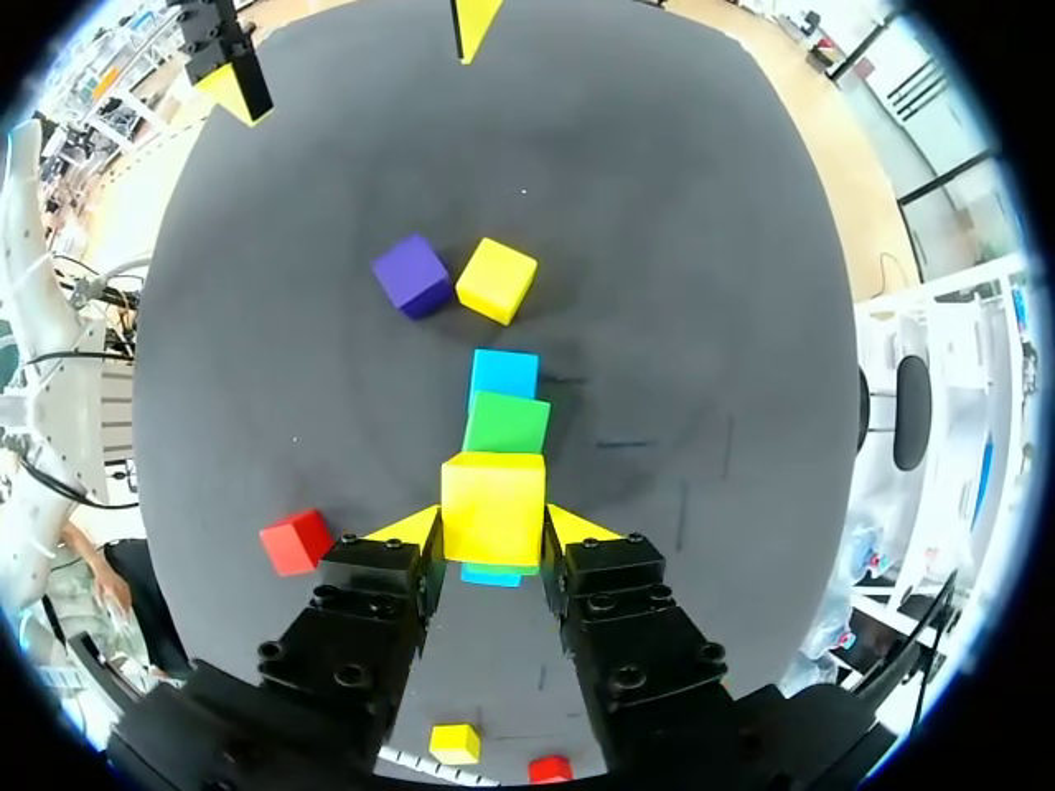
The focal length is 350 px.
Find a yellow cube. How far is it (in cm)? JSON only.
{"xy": [492, 287], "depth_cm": 16.0}
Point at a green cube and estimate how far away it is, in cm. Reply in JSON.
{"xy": [506, 424], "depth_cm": 12.9}
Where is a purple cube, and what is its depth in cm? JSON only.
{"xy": [416, 280], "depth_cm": 16.1}
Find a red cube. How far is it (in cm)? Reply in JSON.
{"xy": [294, 542], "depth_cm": 15.2}
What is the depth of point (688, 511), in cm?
18.7
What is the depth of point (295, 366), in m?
0.186
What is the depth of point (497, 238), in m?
0.192
